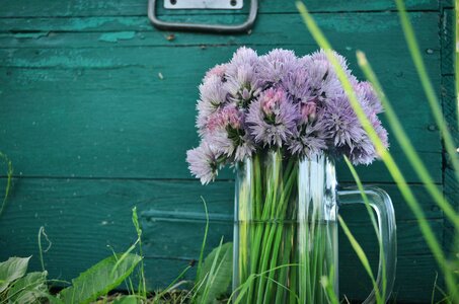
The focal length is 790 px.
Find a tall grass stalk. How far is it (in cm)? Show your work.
Position in the image: (407, 144)
Edge pixels: (357, 53), (458, 229)
Size in the image = sqrt((458 - 357)**2 + (229 - 53)**2) = 203 px
Physical size ~ 10.8 cm
Depth = focal length * physical size / size in the image = 790 * 10.8 / 203 = 42.0 cm
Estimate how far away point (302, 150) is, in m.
0.618
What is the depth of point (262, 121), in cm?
60.8
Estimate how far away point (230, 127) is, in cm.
61.8
